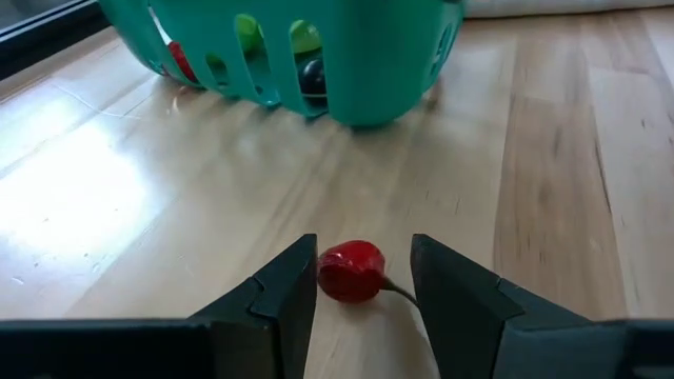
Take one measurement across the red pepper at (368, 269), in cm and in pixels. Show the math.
True size ≈ 1.9 cm
Endpoints: (367, 300), (369, 242)
Size in pixels = √((369 - 367)² + (300 - 242)²) = 58 px
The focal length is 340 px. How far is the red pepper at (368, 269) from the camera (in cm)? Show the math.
Depth = focal length · true size / size in pixels = 340 · 1.9 / 58 = 11.1 cm
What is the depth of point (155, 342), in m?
0.04
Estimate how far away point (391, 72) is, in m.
0.14
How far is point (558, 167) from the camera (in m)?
0.16
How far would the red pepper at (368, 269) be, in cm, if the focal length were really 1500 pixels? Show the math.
Depth = focal length · true size / size in pixels = 1500 · 1.9 / 58 = 49.1 cm
